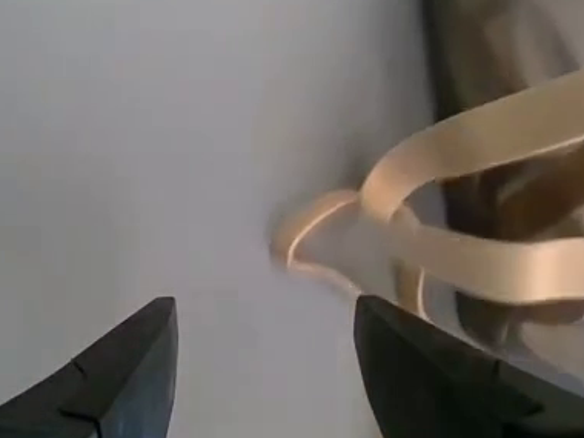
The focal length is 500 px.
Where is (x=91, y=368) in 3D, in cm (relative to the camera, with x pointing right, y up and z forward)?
(-2.9, -2.2, 6.9)

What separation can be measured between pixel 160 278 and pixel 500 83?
12.6 centimetres

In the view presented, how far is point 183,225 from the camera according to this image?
17.0cm

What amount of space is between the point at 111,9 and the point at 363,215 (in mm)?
113

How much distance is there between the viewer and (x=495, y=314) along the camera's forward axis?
206 mm

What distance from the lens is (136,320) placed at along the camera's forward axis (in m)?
0.09

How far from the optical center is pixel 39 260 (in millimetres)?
154

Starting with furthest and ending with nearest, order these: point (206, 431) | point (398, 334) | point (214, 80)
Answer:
point (206, 431), point (214, 80), point (398, 334)

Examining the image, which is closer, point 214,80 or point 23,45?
point 23,45

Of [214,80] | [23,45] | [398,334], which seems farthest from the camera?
[214,80]

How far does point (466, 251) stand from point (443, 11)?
0.09 m

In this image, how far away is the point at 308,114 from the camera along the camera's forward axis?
0.590 ft

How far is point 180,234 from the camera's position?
6.72 inches

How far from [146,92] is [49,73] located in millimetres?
30

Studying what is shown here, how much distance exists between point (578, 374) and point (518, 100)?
97mm

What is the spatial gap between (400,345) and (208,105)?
0.11 m

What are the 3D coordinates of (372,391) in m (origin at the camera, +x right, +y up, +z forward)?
(0.015, -0.033, 0.099)

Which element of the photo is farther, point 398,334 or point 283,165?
point 283,165

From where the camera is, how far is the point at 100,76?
0.498 ft

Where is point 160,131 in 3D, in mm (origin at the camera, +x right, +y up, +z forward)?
(-43, 29, 162)

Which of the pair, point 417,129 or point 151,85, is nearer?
point 151,85

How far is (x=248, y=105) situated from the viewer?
171 mm

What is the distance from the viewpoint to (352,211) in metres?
0.19
